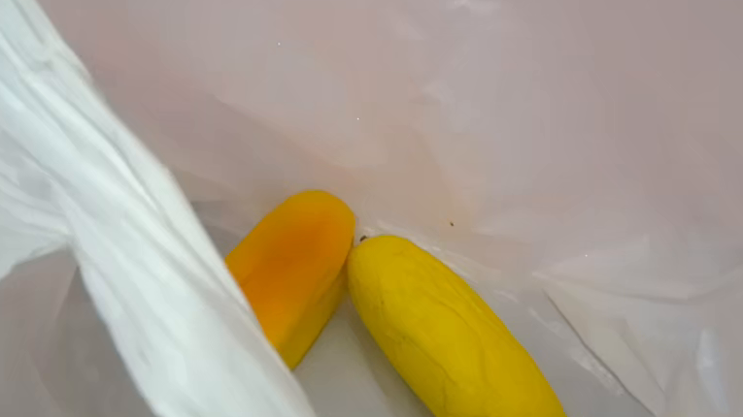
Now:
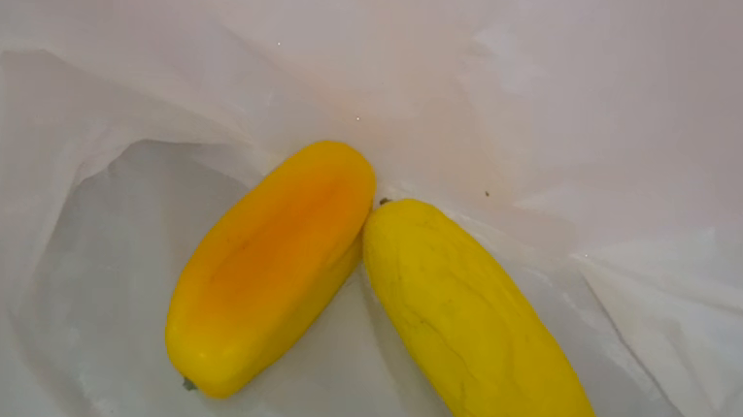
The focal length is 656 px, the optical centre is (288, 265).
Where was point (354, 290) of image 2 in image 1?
[343, 317]
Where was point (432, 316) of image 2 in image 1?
[412, 331]
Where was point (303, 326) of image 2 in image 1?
[300, 350]
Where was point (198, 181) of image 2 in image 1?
hidden
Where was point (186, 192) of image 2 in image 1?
hidden
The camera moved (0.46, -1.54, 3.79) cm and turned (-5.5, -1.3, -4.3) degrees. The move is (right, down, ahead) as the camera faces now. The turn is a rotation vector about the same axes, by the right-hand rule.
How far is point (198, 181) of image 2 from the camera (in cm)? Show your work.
In image 1: hidden, so can't triangulate
Estimated depth ≈ 32.7 cm
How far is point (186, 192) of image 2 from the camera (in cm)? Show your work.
In image 1: hidden, so can't triangulate
Estimated depth ≈ 32.2 cm
